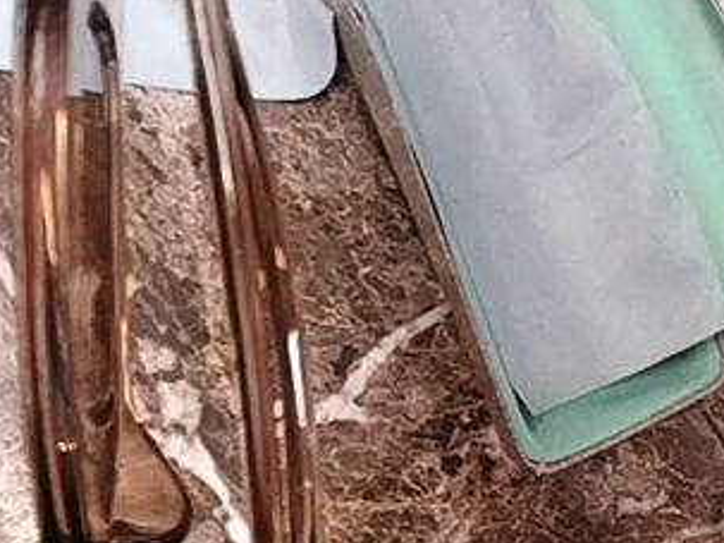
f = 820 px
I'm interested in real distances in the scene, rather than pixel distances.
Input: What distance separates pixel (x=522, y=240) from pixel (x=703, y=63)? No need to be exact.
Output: Roughly 7 cm
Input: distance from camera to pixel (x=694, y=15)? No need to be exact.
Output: Roughly 16 cm
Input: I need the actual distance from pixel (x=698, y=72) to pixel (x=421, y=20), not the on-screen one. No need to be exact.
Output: Roughly 9 cm
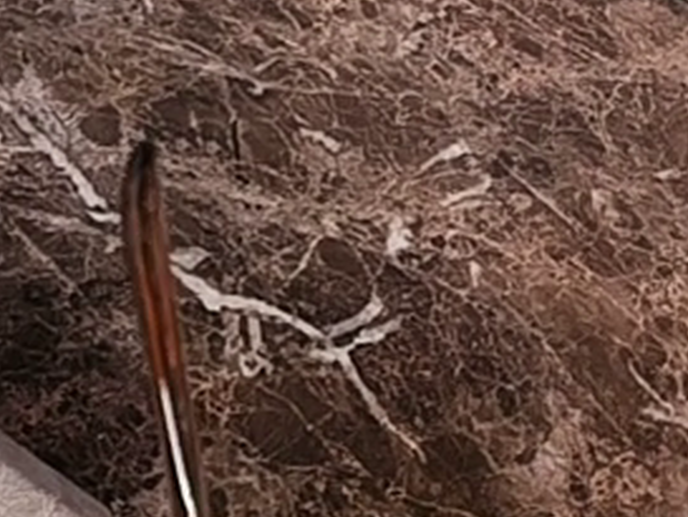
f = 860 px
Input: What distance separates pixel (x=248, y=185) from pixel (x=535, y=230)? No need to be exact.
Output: Roughly 11 cm
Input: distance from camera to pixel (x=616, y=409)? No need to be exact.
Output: Roughly 31 cm
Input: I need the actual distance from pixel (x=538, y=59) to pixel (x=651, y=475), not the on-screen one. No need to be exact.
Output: Roughly 17 cm
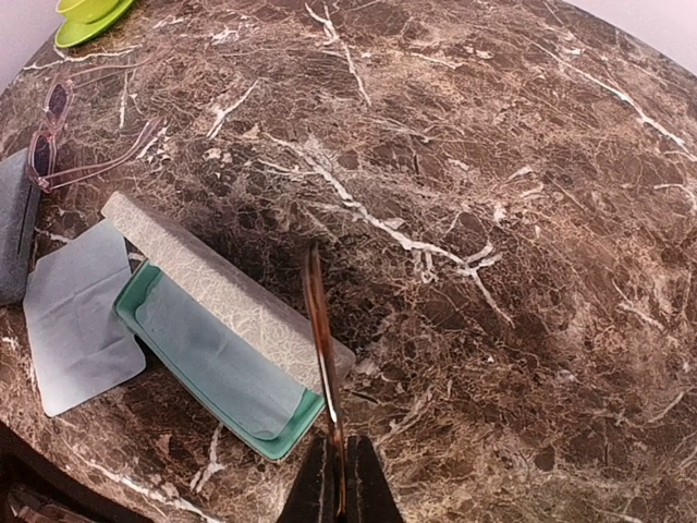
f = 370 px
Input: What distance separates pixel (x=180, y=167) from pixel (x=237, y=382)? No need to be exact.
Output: Roughly 18 cm
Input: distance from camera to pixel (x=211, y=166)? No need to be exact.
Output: Roughly 28 cm
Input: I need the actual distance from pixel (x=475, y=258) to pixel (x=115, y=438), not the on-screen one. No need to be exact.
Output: Roughly 29 cm
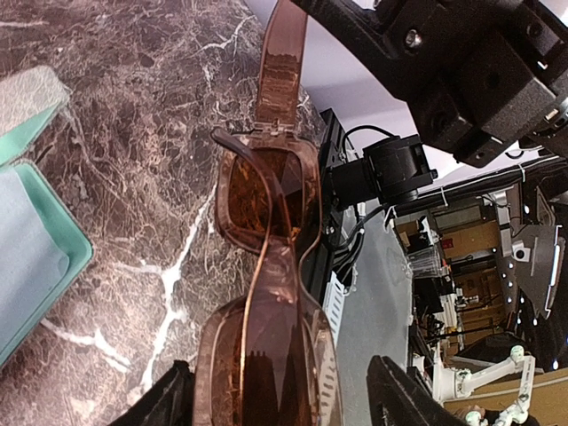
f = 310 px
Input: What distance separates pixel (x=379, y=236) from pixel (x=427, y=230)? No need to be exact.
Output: Roughly 340 cm
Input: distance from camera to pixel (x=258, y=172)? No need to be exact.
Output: Roughly 13 cm
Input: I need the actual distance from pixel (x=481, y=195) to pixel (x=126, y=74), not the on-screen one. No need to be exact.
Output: Roughly 71 cm
